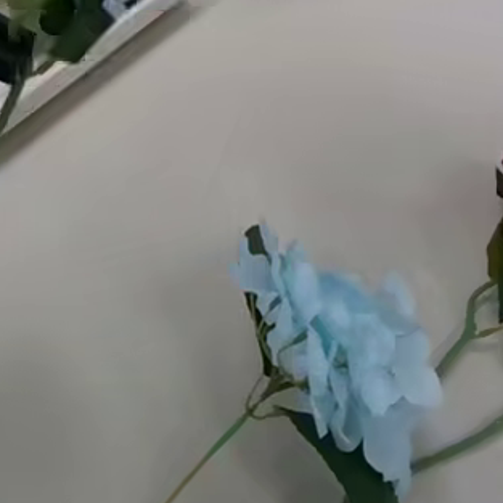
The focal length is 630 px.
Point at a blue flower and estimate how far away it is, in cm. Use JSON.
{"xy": [357, 363], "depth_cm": 31.7}
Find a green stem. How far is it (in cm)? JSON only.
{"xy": [241, 420], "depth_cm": 42.7}
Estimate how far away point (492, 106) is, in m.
0.506
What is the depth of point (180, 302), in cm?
49.4
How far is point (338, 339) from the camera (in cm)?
31.7
